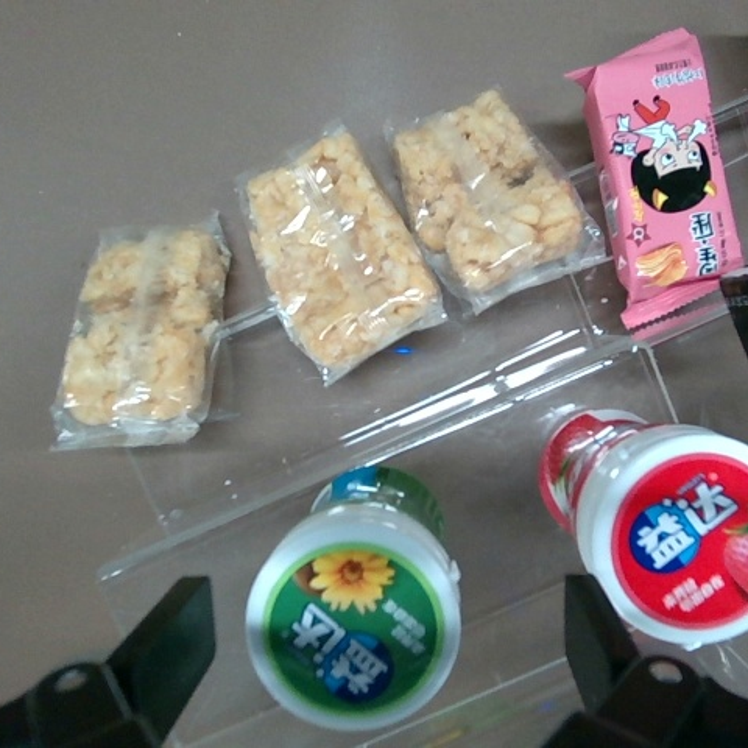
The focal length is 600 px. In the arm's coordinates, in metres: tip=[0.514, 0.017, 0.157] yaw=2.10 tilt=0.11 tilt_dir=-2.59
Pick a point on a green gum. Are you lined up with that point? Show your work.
Green gum: pixel (354, 616)
Where the gripper would land: (394, 581)
Gap right in the picture ≈ -0.010 m
Gap up in the picture ≈ -0.007 m
Picture right, in the arm's axes = (cos(yaw), sin(yaw)) = (cos(2.10), sin(2.10)) = (-0.505, 0.863)
Picture up, in the arm's axes = (-sin(yaw), cos(yaw)) = (-0.863, -0.505)
Move = gap right * picture right + gap up * picture up = -0.010 * (-0.505, 0.863) + (-0.007) * (-0.863, -0.505) = (0.011, -0.005) m
New position = tip + move = (0.514, 0.017) + (0.011, -0.005) = (0.525, 0.012) m
Distance to move = sqrt(0.011^2 + (-0.005)^2) = 0.012 m
Lined up (within 0.02 m)? 0.012 < 0.02, so yes
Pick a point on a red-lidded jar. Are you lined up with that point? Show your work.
Red-lidded jar: pixel (689, 539)
Where the gripper would land: (394, 581)
Gap right in the picture ≈ 0.074 m
Gap up in the picture ≈ 0.010 m
Picture right, in the arm's axes = (cos(yaw), sin(yaw)) = (cos(2.10), sin(2.10)) = (-0.505, 0.863)
Picture up, in the arm's axes = (-sin(yaw), cos(yaw)) = (-0.863, -0.505)
Move = gap right * picture right + gap up * picture up = 0.074 * (-0.505, 0.863) + 0.010 * (-0.863, -0.505) = (-0.046, 0.059) m
New position = tip + move = (0.514, 0.017) + (-0.046, 0.059) = (0.468, 0.076) m
Distance to move = sqrt((-0.046)^2 + 0.059^2) = 0.075 m
Lined up (within 0.02 m)? 0.075 >= 0.02, so no
